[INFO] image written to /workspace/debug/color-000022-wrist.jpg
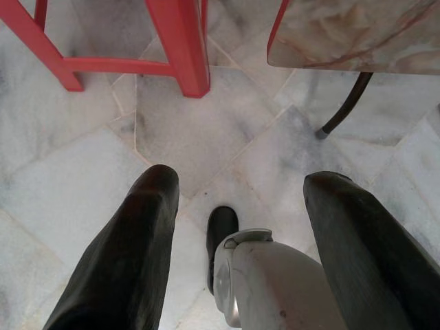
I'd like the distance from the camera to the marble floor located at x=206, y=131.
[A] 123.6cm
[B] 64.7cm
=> [B] 64.7cm
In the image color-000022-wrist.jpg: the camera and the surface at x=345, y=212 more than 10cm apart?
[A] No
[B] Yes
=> [A] No
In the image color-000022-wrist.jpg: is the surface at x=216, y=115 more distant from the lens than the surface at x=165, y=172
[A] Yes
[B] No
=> [A] Yes
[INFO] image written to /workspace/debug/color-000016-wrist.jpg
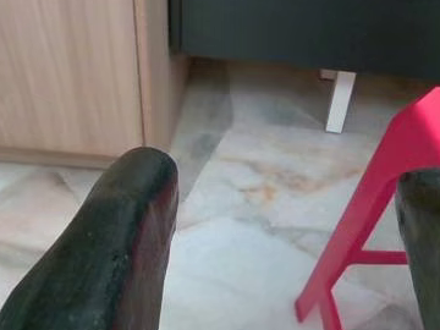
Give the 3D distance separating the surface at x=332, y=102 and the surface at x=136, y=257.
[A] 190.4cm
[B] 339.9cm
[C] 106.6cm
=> [C] 106.6cm
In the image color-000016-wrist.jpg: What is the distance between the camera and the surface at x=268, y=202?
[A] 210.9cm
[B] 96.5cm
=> [B] 96.5cm
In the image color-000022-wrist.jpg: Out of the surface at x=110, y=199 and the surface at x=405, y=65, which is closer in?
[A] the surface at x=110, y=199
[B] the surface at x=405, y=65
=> [B] the surface at x=405, y=65
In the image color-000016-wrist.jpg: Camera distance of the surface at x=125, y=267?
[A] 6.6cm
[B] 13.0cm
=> [A] 6.6cm
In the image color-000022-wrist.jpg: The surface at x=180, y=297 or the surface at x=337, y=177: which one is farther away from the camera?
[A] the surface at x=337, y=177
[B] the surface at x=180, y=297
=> [B] the surface at x=180, y=297
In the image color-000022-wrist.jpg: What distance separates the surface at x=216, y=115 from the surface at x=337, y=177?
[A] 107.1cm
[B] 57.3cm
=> [B] 57.3cm
